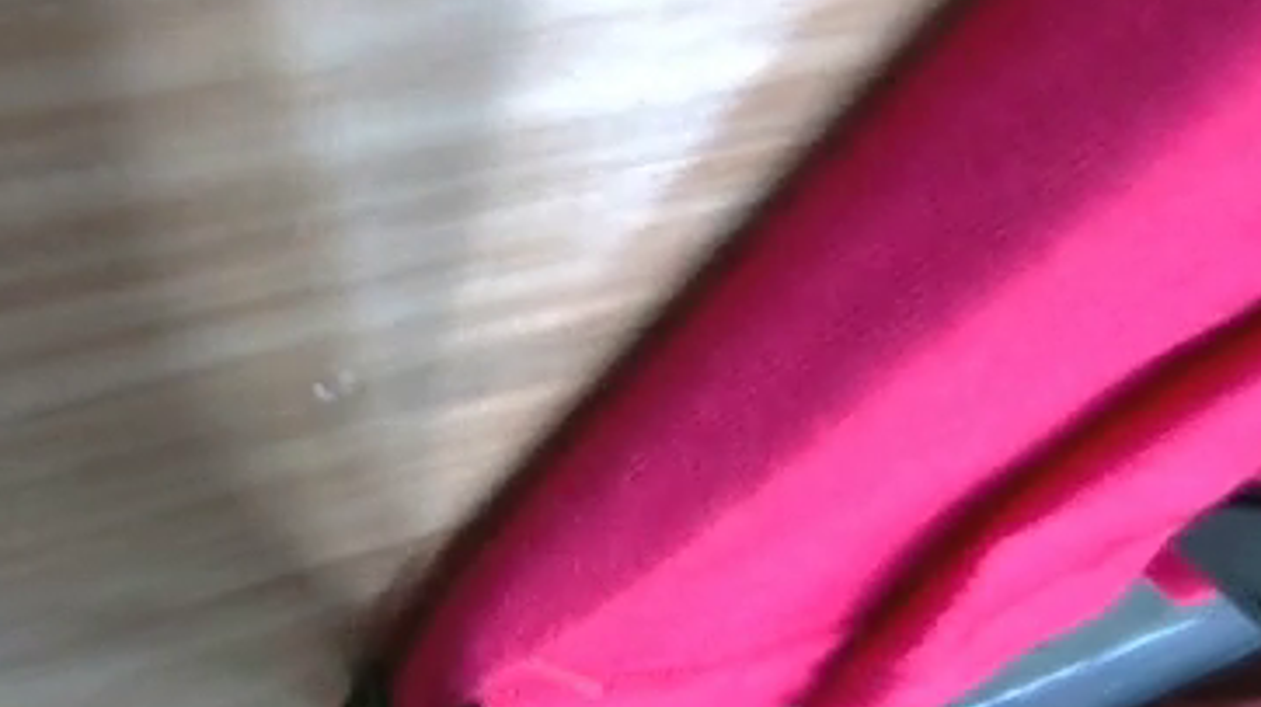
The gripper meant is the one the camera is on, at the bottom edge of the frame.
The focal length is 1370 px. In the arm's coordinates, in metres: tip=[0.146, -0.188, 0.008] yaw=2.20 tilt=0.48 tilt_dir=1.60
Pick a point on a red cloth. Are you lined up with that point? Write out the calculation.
Red cloth: pixel (1189, 228)
Going straight down, the gripper lands at: (400, 680)
Gap right in the picture ~ 0.061 m
Gap up in the picture ~ 0.062 m
Picture right, in the arm's axes = (cos(yaw), sin(yaw)) = (cos(2.20), sin(2.20)) = (-0.589, 0.808)
Picture up, in the arm's axes = (-sin(yaw), cos(yaw)) = (-0.808, -0.589)
Move = gap right * picture right + gap up * picture up = 0.061 * (-0.589, 0.808) + 0.062 * (-0.808, -0.589) = (-0.086, 0.013) m
Target = tip + move = (0.146, -0.188) + (-0.086, 0.013) = (0.060, -0.175) m
Distance to move = sqrt((-0.086)**2 + 0.013**2) = 0.087 m
Lined up (within 0.02 m)? 0.087 >= 0.02, so no
